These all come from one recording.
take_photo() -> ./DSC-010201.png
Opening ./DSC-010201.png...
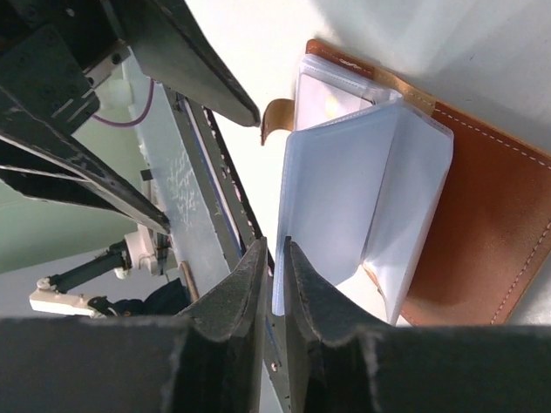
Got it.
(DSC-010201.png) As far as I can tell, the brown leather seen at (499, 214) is 13.0cm from the camera.
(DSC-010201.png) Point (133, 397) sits 2.9cm from the camera.
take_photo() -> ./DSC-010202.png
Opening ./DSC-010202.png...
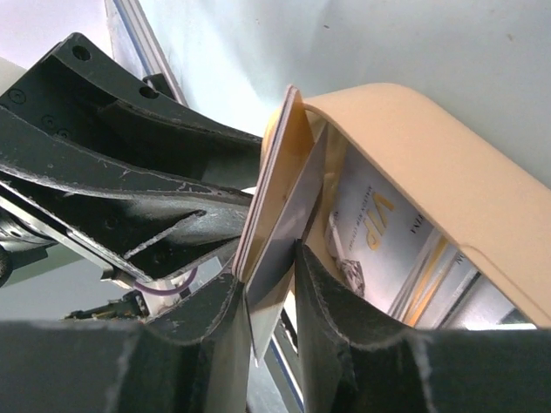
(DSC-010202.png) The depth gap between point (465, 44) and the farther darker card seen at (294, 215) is 2.7cm.
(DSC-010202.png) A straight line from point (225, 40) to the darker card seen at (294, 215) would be 16.4cm long.
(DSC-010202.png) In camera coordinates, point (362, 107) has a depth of 11.2cm.
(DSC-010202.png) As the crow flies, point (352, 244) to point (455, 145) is 6.5cm.
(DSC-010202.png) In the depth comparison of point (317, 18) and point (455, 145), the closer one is point (455, 145).
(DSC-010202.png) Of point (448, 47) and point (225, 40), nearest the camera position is point (448, 47).
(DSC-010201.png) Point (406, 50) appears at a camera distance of 15.5cm.
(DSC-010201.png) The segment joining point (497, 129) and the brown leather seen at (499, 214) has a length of 3.0cm.
